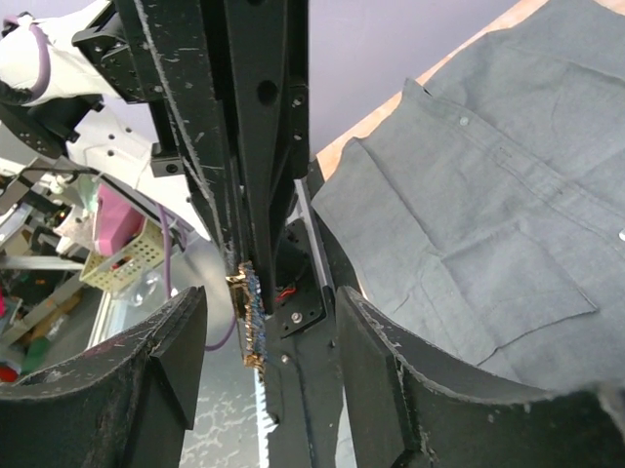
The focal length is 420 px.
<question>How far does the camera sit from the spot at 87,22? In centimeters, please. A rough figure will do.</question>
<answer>Its depth is about 29 centimeters.</answer>
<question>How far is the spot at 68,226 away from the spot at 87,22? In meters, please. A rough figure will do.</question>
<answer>Roughly 0.77 meters in a straight line.</answer>
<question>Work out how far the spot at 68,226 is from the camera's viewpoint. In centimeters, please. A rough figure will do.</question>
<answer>That's 93 centimeters.</answer>
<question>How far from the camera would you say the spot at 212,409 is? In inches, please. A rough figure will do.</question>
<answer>Depth: 21 inches.</answer>
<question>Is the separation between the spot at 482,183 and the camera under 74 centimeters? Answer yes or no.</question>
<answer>Yes</answer>
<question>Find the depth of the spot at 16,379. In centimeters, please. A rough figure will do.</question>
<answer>308 centimeters from the camera.</answer>
